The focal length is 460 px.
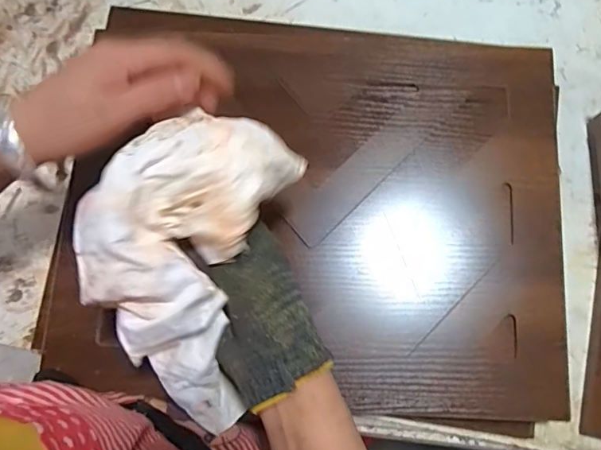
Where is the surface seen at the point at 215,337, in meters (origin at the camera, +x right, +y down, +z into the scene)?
(-0.057, 0.077, 0.322)

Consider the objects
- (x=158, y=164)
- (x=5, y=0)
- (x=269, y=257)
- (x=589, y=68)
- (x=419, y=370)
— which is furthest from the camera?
(x=5, y=0)

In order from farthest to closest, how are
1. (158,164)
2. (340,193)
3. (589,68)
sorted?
(589,68), (340,193), (158,164)

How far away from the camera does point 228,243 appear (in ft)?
0.88

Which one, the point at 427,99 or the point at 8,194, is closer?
the point at 427,99

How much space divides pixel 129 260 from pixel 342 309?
186 millimetres

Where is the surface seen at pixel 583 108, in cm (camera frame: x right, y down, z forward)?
(28.7, -11.8, 44.7)

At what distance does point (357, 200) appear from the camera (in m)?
0.41

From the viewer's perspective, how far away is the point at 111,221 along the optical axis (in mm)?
261

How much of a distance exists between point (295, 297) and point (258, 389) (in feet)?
0.20

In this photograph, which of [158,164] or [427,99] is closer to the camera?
[158,164]

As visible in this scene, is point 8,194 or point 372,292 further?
point 8,194

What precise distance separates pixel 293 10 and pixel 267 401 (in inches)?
15.47

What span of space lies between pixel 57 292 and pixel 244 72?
25.1 cm

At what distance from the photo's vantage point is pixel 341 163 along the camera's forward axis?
16.31 inches

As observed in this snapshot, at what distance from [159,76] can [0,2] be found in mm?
356

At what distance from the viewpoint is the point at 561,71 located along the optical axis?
45.7 centimetres

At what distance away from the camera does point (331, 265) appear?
39.7 centimetres

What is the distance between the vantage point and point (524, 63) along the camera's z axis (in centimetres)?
41.6

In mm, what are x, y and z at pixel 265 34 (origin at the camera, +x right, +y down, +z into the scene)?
(-32, -182, 450)

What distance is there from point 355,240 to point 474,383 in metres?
0.15

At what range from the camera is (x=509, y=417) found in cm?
35.7

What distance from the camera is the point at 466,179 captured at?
402 mm
